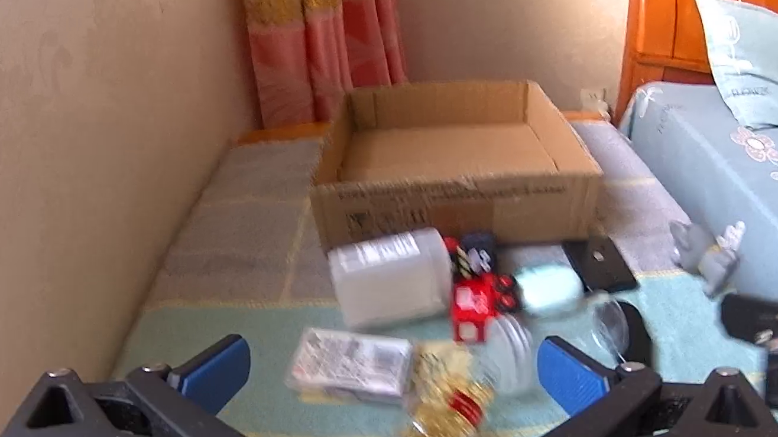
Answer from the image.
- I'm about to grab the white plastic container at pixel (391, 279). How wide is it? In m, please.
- about 0.083m
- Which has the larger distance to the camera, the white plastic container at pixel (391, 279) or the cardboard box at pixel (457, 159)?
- the cardboard box
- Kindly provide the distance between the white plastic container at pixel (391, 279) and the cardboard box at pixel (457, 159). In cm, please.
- about 24.0cm
